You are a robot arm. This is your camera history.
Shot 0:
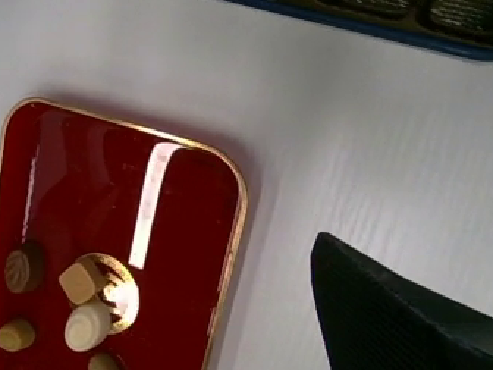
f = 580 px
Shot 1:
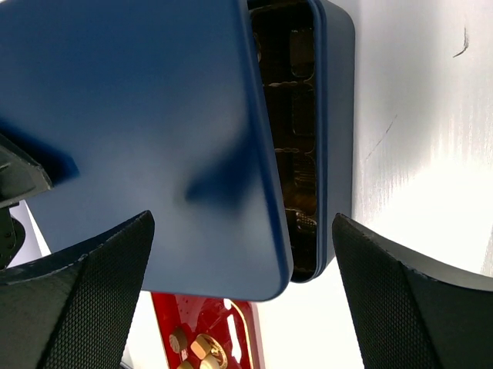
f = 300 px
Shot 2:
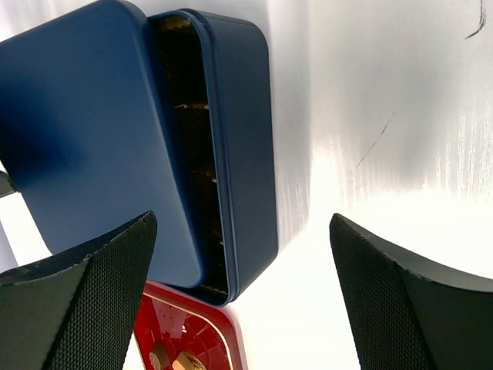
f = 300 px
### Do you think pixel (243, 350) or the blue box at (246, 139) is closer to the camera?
It looks like the blue box at (246, 139) is nearer.

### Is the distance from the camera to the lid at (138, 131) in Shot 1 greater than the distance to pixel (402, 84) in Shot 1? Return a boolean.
false

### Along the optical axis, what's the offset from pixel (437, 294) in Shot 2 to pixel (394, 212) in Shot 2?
Close to 11.1 cm.

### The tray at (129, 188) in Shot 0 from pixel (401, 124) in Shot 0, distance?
About 15.9 cm apart.

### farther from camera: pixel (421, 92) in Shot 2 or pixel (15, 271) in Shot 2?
Probably pixel (421, 92) in Shot 2.

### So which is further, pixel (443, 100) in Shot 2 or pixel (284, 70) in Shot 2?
Pixel (284, 70) in Shot 2, it's more distant.

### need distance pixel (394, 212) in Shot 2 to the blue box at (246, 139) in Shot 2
Straight line: 9.7 cm.

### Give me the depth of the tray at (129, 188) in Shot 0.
The tray at (129, 188) in Shot 0 sits about 34.8 cm away.

